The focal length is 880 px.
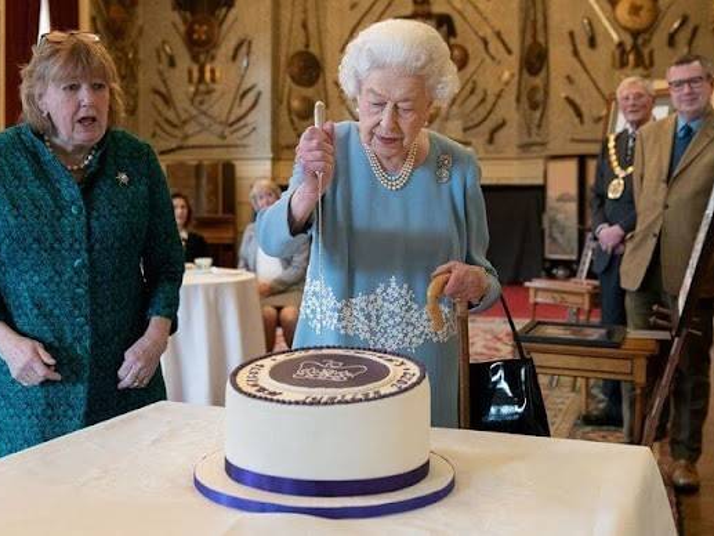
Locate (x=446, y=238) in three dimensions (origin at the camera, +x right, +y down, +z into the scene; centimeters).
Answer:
(19, -6, 183)

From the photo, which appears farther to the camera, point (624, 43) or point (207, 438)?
point (624, 43)

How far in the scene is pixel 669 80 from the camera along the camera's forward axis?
369 cm

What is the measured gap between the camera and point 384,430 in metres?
1.07

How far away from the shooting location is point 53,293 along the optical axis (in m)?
1.91

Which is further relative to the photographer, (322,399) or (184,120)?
(184,120)

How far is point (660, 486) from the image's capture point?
128cm

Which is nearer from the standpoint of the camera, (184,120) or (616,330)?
(616,330)

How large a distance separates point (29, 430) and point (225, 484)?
0.99 meters

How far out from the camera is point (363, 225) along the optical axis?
6.00 feet

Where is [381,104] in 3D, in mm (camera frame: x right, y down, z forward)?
(49, -321, 1730)

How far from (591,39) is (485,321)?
6.31 m

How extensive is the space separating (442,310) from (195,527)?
932 millimetres

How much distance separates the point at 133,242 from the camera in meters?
2.04

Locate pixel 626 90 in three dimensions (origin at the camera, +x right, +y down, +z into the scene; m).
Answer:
(1.44, -0.95, 4.70)

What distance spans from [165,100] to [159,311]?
44.6 feet

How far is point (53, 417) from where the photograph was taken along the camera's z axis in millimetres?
1935

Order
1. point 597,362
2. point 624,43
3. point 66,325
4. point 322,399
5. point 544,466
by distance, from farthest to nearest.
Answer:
point 624,43 > point 597,362 > point 66,325 > point 544,466 > point 322,399

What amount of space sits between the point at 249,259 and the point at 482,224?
4.28 meters

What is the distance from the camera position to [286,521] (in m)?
0.98

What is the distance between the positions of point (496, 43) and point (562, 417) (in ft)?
33.0

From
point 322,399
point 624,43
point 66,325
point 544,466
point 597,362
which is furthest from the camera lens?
point 624,43

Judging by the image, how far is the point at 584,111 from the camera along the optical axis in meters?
13.3
